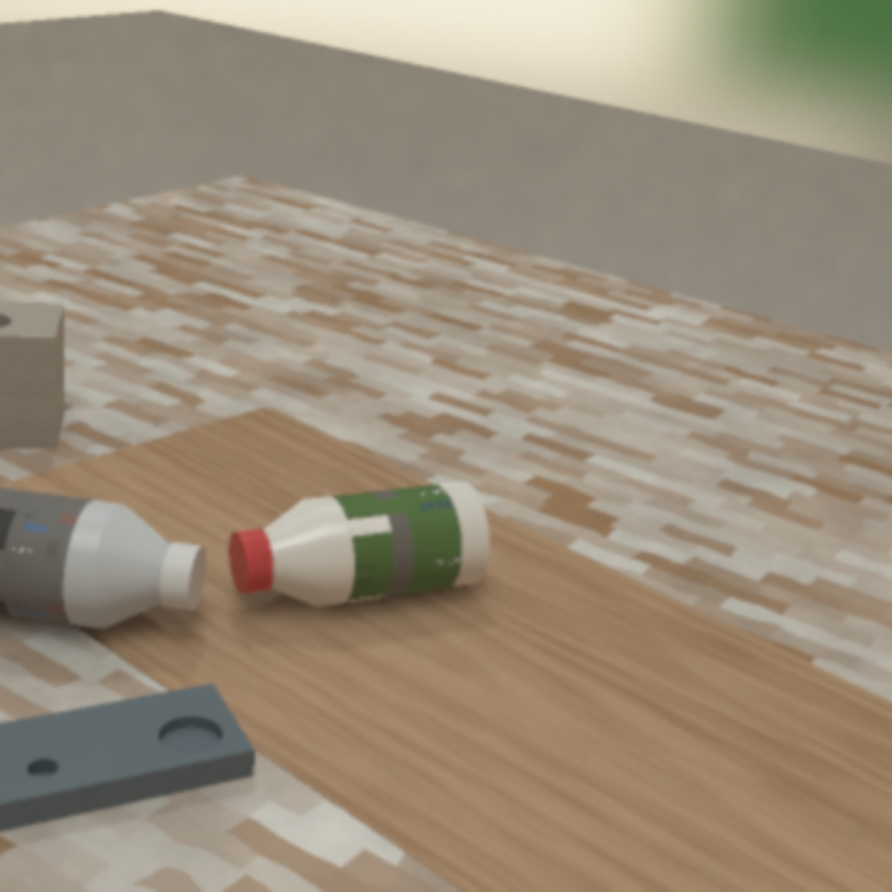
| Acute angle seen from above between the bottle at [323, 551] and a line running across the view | 25° |
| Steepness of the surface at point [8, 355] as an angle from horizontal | 90° |
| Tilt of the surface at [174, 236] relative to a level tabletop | 0° |
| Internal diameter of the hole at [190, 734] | 2.6 centimetres |
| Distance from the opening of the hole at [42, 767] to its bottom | 0.6 centimetres |
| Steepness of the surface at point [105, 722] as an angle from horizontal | 0° |
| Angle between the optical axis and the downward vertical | 66° |
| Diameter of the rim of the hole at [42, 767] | 1.2 centimetres |
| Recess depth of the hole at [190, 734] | 0.6 centimetres |
